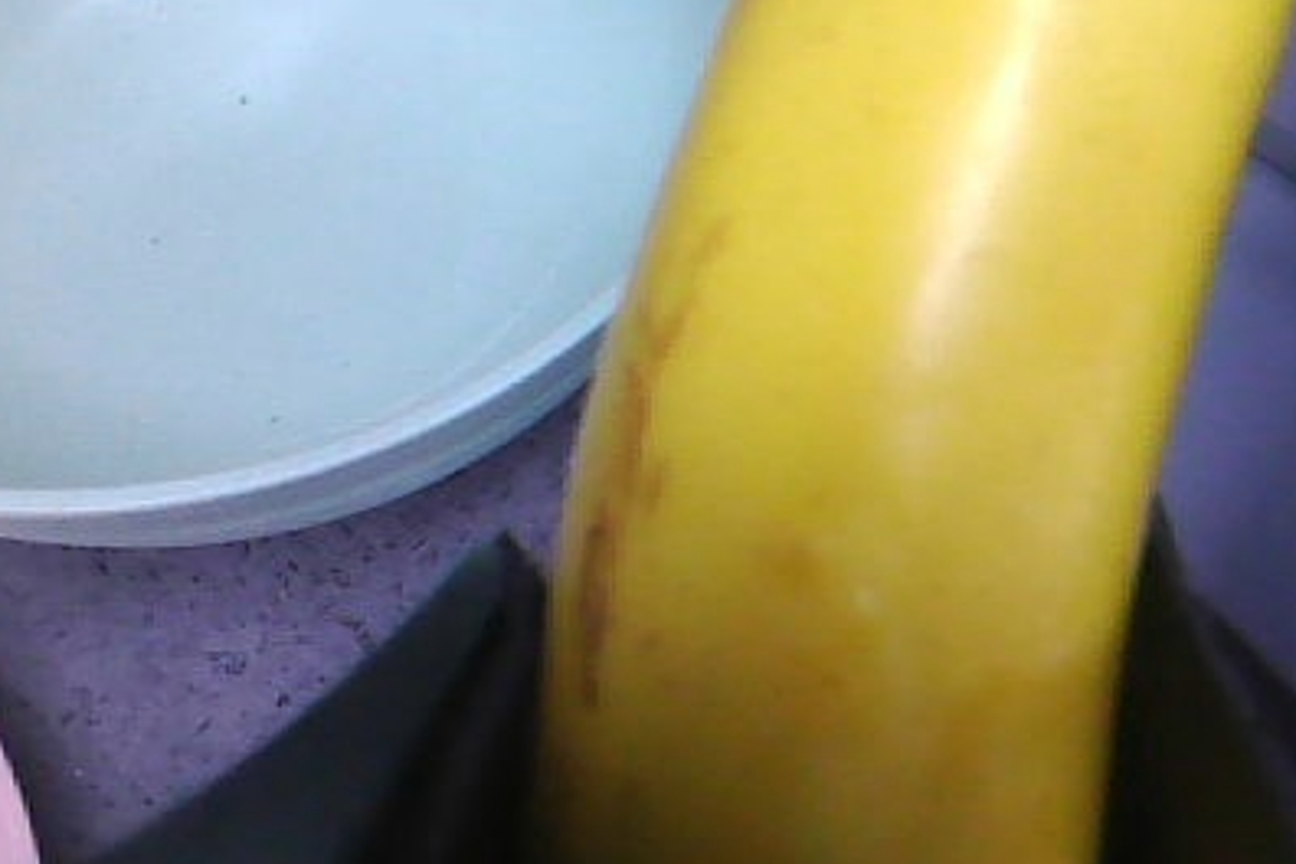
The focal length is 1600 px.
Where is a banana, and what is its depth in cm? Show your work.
Pixel: (882, 410)
Opposite edges: (615, 329), (1164, 437)
Span in pixels = √((1164 - 615)² + (437 - 329)²) = 560 px
Actual span ≈ 3.6 cm
Distance = focal length × actual span / span in pixels = 1600 × 3.6 / 560 = 10.3 cm
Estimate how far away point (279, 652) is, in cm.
28.9
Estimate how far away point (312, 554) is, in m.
0.298
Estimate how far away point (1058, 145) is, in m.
0.098
